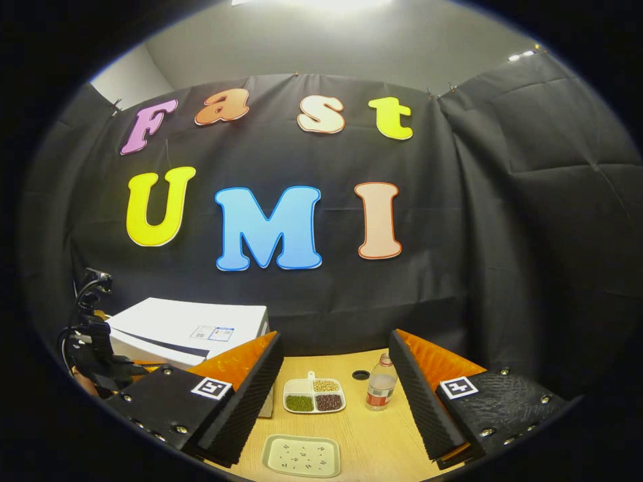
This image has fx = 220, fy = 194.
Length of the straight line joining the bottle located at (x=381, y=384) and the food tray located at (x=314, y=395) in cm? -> around 20.3 cm
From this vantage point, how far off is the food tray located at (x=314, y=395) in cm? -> around 41.0 cm
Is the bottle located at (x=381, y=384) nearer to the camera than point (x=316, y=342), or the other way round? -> the bottle located at (x=381, y=384)
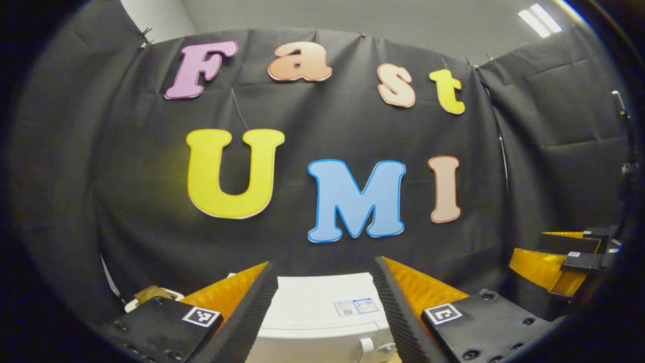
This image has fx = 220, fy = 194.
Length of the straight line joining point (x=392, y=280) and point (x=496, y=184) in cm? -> around 110.7 cm
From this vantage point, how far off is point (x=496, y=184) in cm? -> around 81.4 cm
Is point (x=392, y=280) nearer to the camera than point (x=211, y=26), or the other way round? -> point (x=392, y=280)
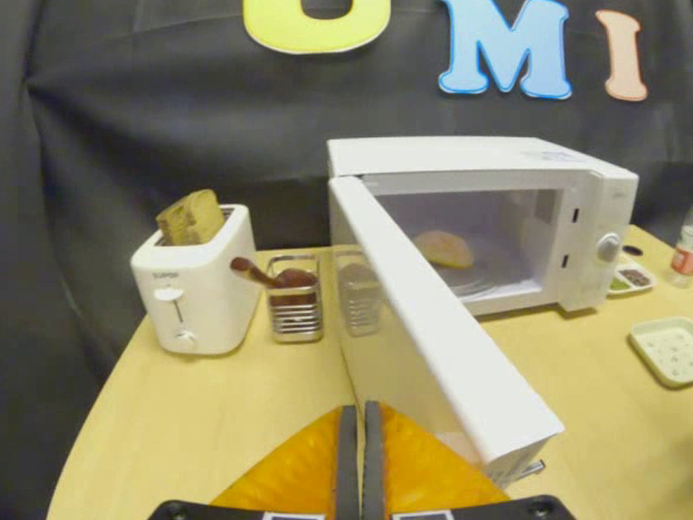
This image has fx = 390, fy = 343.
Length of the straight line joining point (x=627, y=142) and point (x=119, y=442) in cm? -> around 130.6 cm
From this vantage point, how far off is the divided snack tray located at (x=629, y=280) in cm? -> around 61.1 cm
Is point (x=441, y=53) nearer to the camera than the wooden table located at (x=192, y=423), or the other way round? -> the wooden table located at (x=192, y=423)
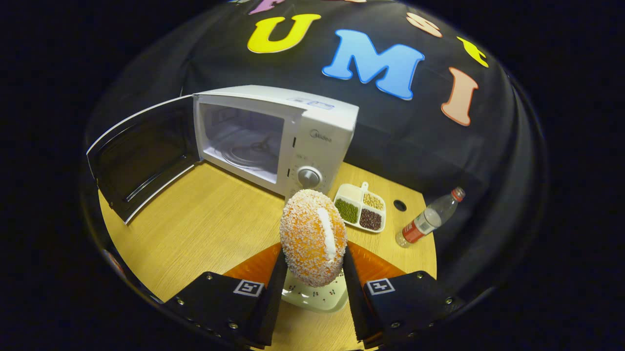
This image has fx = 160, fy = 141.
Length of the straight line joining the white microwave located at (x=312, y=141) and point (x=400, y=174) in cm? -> around 47.8 cm
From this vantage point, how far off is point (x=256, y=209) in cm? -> around 33.4 cm
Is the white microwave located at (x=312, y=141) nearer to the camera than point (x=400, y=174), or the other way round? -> the white microwave located at (x=312, y=141)
